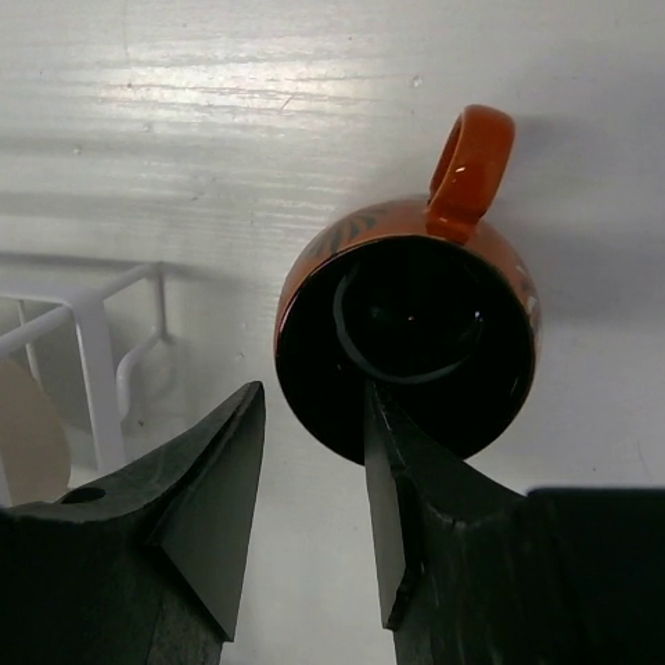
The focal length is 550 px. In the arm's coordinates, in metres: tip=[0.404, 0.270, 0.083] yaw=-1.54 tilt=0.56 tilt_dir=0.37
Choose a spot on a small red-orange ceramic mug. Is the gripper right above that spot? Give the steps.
Small red-orange ceramic mug: pixel (403, 326)
Going straight down, the gripper lands at: (337, 349)
Gap right in the image ~ 0.020 m
Gap up in the image ~ 0.002 m
Image right, in the arm's axes = (cos(yaw), sin(yaw)) = (cos(-1.54), sin(-1.54)) = (0.031, -1.000)
Image up, in the arm's axes = (-sin(yaw), cos(yaw)) = (1.000, 0.031)
Move = gap right * image right + gap up * image up = 0.020 * (0.031, -1.000) + 0.002 * (1.000, 0.031) = (0.003, -0.020) m
Target = tip + move = (0.404, 0.270) + (0.003, -0.020) = (0.407, 0.250) m
Distance to move = sqrt(0.003**2 + (-0.020)**2) = 0.02022 m
Lined up (within 0.02 m)? 0.02022 >= 0.02, so no
